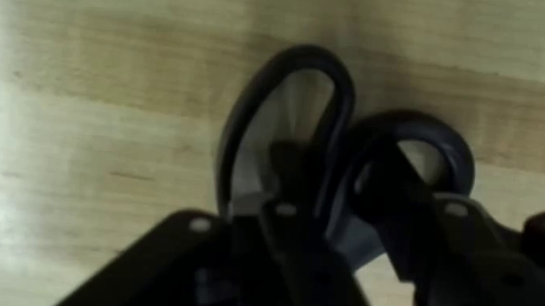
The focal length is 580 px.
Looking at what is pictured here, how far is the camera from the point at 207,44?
15.3 cm

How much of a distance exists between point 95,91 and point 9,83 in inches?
0.92

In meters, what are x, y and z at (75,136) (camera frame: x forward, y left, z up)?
(0.161, 0.055, 0.005)

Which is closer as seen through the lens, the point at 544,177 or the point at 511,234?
the point at 511,234

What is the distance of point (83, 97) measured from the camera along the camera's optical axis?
0.513ft

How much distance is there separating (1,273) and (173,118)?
0.242ft

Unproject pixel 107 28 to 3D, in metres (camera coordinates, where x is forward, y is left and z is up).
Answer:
(0.150, 0.043, 0.033)

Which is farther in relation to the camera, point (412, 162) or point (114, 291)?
point (412, 162)

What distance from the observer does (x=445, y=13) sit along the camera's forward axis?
155mm

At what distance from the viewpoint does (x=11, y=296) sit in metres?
0.179

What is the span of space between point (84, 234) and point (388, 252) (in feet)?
0.287

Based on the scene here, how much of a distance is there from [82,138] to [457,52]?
105 mm

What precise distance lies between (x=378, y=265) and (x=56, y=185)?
3.90 inches

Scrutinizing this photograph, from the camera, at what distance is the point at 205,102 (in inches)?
6.27

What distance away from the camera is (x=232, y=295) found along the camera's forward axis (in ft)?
0.395

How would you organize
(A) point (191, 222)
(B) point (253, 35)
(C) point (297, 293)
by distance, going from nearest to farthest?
1. (C) point (297, 293)
2. (A) point (191, 222)
3. (B) point (253, 35)

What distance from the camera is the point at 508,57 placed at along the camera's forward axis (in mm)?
161

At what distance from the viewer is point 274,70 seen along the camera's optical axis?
0.155 metres

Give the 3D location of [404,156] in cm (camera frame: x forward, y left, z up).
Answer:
(15.8, -3.5, -0.1)

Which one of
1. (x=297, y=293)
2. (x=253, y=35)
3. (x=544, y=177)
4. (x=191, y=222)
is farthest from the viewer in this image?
(x=544, y=177)

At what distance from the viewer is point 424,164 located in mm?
169

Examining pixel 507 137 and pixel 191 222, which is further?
pixel 507 137

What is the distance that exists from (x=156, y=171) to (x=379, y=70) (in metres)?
0.068
